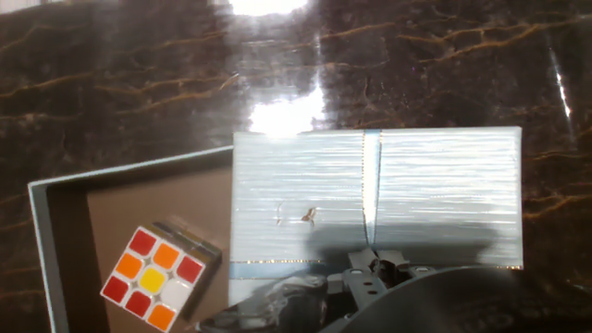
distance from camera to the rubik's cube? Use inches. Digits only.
11.5

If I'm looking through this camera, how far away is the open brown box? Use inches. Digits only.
13.3

